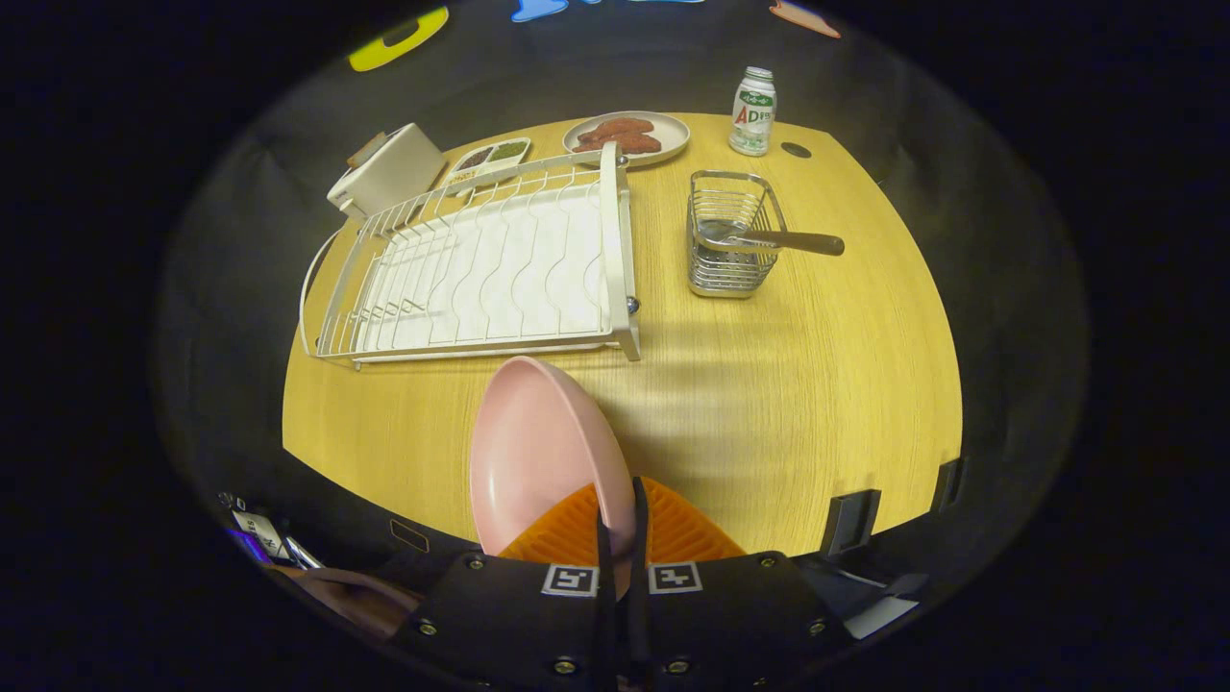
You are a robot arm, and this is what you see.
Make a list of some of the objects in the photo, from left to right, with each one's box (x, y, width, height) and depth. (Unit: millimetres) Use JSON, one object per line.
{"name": "white dish rack", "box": [300, 142, 340, 226], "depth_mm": 328}
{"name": "white plate", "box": [563, 111, 127, 56], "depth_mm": 383}
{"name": "brown meat", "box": [574, 133, 87, 21], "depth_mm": 372}
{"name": "brown meat", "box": [578, 117, 76, 26], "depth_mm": 390}
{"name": "metal wire basket", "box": [687, 170, 100, 128], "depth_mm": 346}

